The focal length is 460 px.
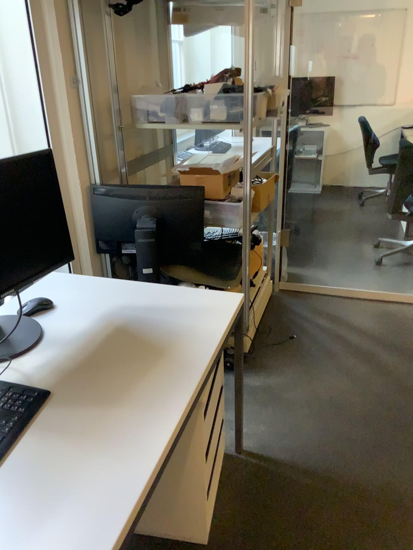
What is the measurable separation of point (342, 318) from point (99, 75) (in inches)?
77.1

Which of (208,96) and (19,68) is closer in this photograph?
(19,68)

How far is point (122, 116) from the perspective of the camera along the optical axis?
7.78 ft

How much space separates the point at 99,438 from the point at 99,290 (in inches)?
28.4

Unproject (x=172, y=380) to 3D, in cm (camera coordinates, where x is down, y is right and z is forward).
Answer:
(29, -9, 118)

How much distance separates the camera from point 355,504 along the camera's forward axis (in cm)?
165

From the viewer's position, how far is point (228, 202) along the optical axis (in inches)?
94.6

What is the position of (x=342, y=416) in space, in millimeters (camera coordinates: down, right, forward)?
(669, 616, 2061)

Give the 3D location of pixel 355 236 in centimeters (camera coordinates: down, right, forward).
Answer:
(-30, 136, 416)

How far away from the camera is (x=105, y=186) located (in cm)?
226

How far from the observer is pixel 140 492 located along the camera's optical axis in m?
0.89

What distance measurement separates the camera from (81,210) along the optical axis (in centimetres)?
225

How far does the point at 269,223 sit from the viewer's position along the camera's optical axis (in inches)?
121

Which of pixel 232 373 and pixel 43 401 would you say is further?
pixel 232 373

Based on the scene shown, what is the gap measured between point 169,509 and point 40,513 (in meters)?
0.75

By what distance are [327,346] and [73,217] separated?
60.9 inches

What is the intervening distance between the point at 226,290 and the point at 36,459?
4.77ft

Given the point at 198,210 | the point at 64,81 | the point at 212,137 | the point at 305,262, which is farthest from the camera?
the point at 305,262

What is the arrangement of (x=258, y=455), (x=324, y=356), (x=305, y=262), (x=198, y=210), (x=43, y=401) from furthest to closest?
(x=305, y=262) → (x=324, y=356) → (x=198, y=210) → (x=258, y=455) → (x=43, y=401)

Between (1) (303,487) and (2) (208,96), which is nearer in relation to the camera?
(1) (303,487)

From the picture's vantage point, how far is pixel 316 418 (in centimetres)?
206

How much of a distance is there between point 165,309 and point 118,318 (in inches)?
6.2

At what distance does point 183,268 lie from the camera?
95.9 inches
